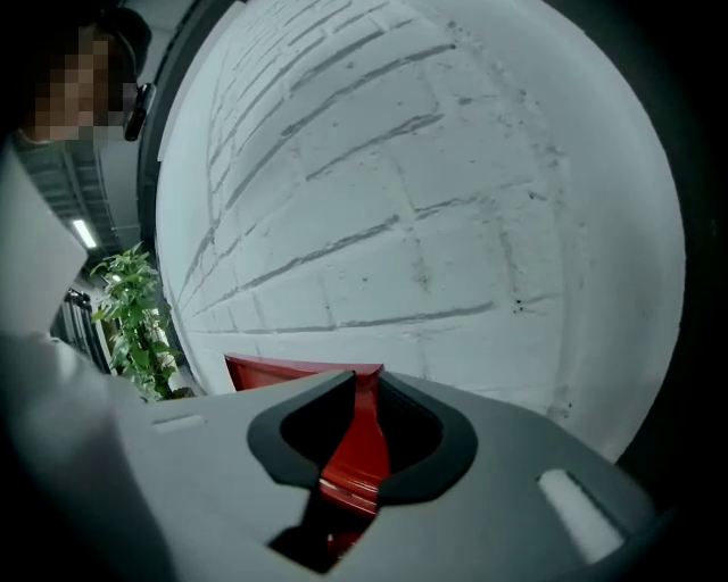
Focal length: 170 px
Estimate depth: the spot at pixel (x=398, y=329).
11 cm from the camera.
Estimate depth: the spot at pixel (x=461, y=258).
8 cm from the camera.
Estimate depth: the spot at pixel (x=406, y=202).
9 cm from the camera.
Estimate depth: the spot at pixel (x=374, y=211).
10 cm from the camera.
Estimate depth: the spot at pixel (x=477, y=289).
8 cm from the camera.
